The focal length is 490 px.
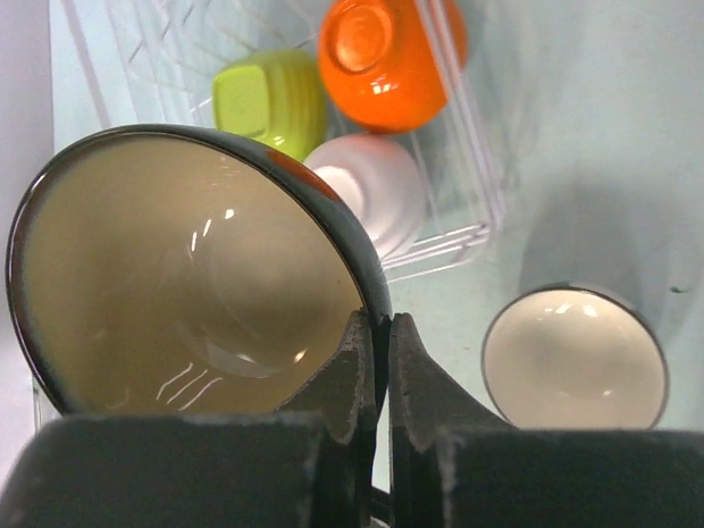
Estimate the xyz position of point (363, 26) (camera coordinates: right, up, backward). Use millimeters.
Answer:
(8, 158, -327)

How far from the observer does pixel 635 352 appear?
304 mm

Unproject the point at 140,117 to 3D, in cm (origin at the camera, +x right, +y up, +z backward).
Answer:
(-24.3, 16.9, -58.2)

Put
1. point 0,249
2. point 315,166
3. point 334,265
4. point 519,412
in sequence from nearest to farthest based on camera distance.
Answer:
point 334,265 → point 519,412 → point 315,166 → point 0,249

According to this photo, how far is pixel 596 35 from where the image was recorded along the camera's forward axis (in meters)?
0.322

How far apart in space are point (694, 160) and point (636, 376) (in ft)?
0.480

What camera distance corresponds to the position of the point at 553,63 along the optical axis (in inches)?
13.35

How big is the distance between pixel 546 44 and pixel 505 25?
1.37 inches

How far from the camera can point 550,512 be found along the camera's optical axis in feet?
0.096

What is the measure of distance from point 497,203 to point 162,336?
273mm

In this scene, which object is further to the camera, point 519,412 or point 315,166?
point 315,166

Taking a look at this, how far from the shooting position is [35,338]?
167 mm

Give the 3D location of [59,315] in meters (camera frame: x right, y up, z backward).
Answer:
(-0.097, -0.017, -0.170)

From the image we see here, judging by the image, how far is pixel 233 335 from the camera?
0.191 metres

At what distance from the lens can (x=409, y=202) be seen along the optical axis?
0.363m

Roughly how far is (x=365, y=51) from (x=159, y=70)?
322mm

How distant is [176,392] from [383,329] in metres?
0.097

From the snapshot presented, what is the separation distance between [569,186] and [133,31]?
19.80 inches

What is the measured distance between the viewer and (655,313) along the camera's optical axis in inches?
12.84

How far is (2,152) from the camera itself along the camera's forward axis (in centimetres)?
69.7

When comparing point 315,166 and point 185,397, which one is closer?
point 185,397

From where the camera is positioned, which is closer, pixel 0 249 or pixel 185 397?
pixel 185 397

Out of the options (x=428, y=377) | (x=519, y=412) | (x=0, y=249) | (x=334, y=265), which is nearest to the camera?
(x=428, y=377)
